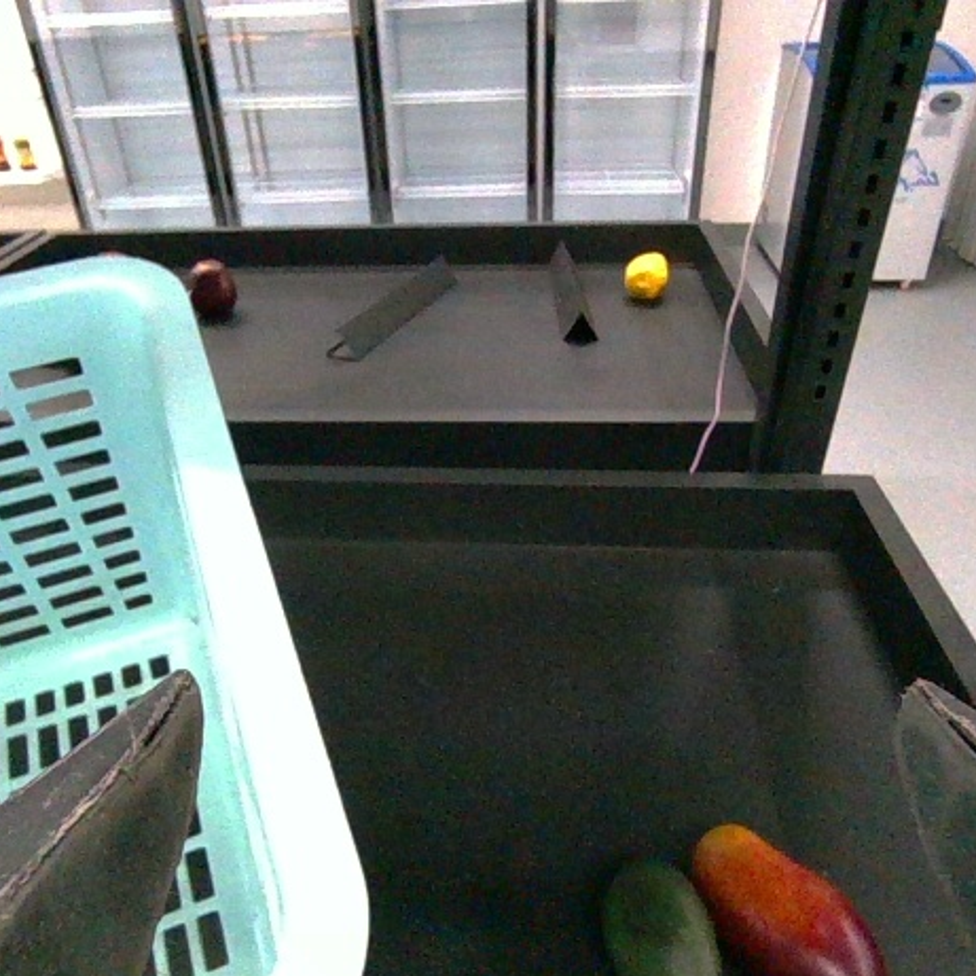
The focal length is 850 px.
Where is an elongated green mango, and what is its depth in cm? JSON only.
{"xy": [665, 949], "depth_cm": 44.1}
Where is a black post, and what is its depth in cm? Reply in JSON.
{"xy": [839, 233], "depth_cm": 68.0}
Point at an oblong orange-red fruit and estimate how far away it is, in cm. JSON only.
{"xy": [788, 926], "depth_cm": 45.0}
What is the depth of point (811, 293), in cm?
72.6
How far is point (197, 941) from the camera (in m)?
0.326
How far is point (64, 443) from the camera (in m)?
0.342
